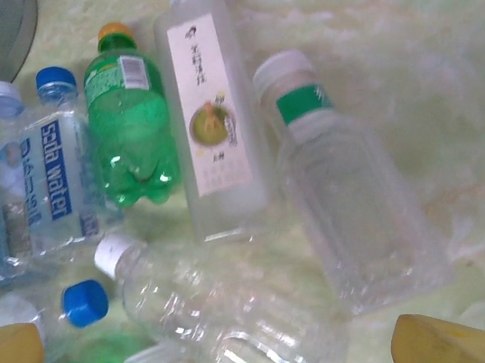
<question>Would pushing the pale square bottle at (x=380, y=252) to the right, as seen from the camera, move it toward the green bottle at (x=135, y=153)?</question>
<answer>No</answer>
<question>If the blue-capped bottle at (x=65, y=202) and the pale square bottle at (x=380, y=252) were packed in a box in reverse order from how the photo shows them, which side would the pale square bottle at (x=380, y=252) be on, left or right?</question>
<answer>Left</answer>
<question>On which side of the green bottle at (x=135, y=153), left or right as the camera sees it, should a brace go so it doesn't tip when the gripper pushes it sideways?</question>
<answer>Left</answer>
